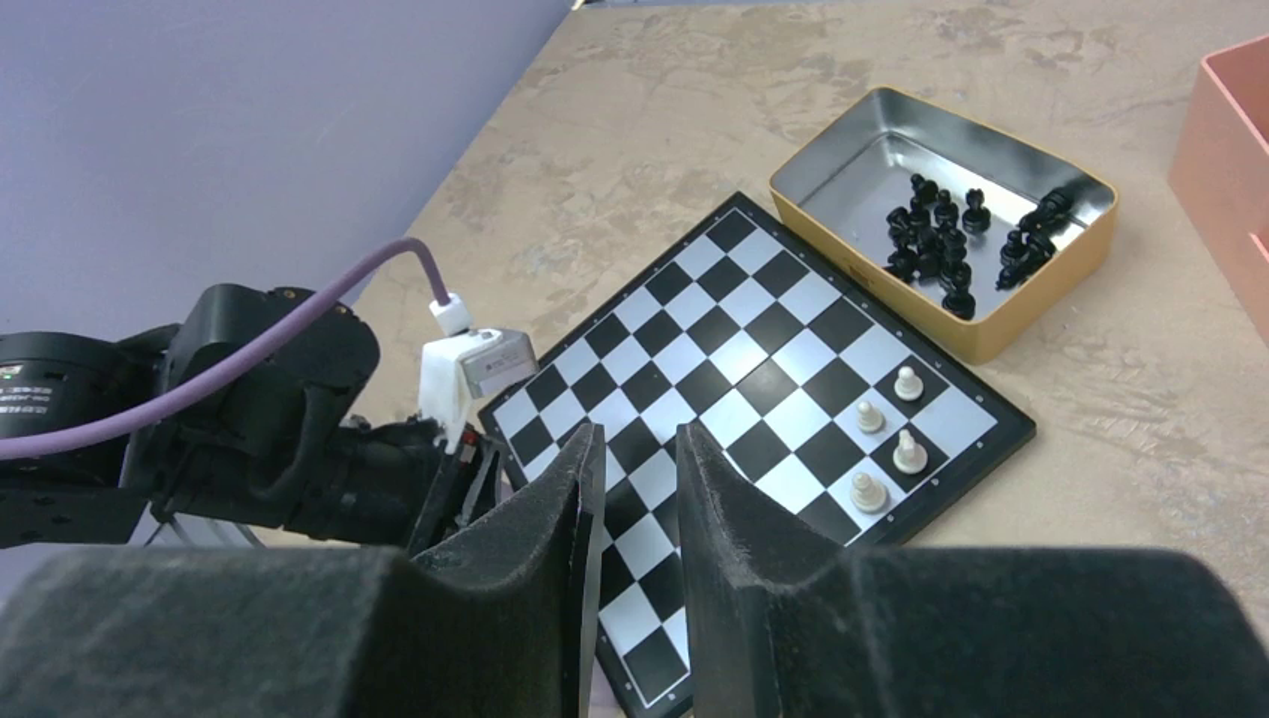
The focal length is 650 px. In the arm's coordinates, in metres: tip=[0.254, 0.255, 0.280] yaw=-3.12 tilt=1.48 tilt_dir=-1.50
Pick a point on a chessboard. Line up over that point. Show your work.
Chessboard: pixel (742, 343)
Where the gripper would land: (862, 639)
Error right in the picture ≈ -0.044 m
Error up in the picture ≈ 0.194 m
Picture right, in the arm's axes = (cos(yaw), sin(yaw)) = (cos(-3.12), sin(-3.12)) = (-1.000, -0.022)
Picture up, in the arm's axes = (-sin(yaw), cos(yaw)) = (0.022, -1.000)
Move = error right × picture right + error up × picture up = -0.044 × (-1.000, -0.022) + 0.194 × (0.022, -1.000) = (0.048, -0.193) m
Target = tip + move = (0.254, 0.255) + (0.048, -0.193) = (0.302, 0.062) m
Length of the move = √(0.048² + (-0.193)²) = 0.199 m
Lined up before moving (within 0.02 m)? 0.199 ≥ 0.02, so no
